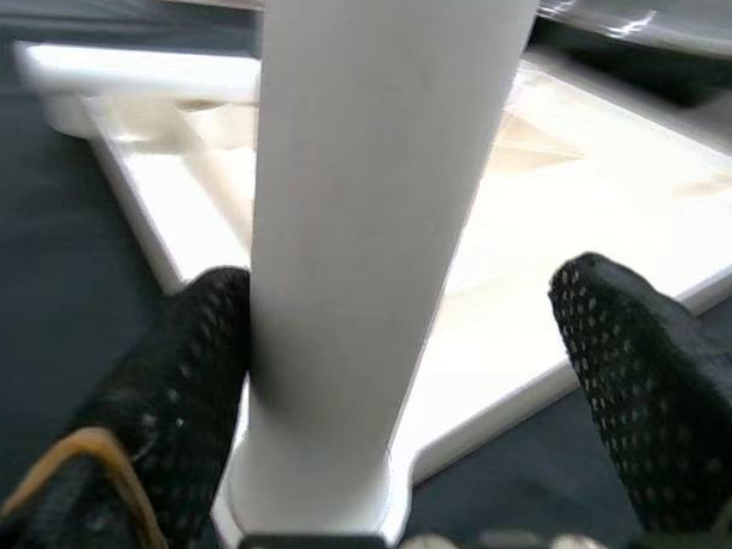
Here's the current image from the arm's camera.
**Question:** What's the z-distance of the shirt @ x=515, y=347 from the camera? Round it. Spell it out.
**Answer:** no shirt visible

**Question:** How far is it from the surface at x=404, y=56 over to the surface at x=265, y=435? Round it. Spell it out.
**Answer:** eight centimetres

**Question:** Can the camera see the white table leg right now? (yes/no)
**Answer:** yes

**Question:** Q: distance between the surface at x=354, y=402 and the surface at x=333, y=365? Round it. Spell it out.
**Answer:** one centimetre

